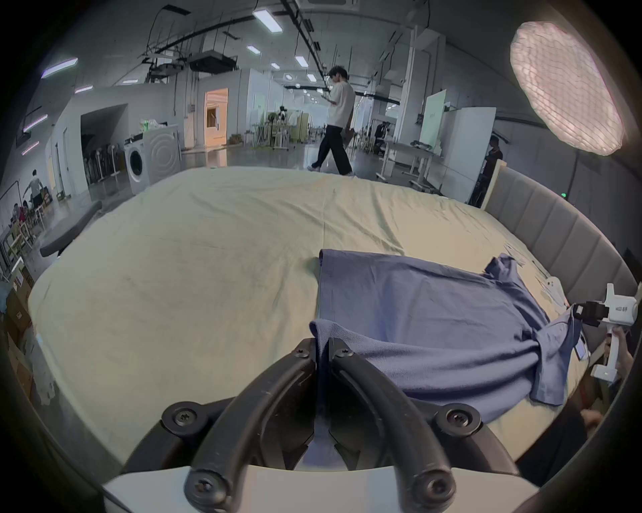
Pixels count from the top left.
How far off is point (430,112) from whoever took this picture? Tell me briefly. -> Around 288 cm.
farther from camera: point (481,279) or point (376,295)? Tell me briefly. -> I'd go with point (481,279).
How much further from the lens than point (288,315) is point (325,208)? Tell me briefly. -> 28 cm more distance.
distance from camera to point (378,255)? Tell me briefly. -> About 33 cm from the camera.
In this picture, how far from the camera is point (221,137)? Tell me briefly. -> 537 cm from the camera.
